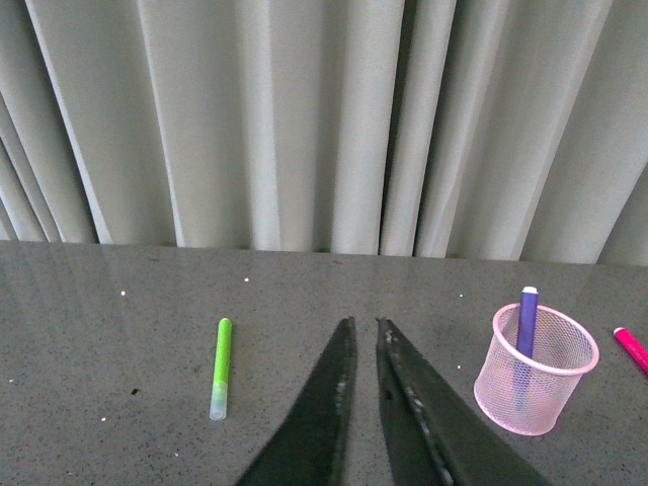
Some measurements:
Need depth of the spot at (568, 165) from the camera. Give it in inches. 24.3
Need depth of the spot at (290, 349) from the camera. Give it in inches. 18.6
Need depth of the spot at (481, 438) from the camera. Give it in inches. 2.4
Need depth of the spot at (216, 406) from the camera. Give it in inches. 15.4
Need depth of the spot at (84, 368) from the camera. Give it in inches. 17.0
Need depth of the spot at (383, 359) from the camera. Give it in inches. 3.4
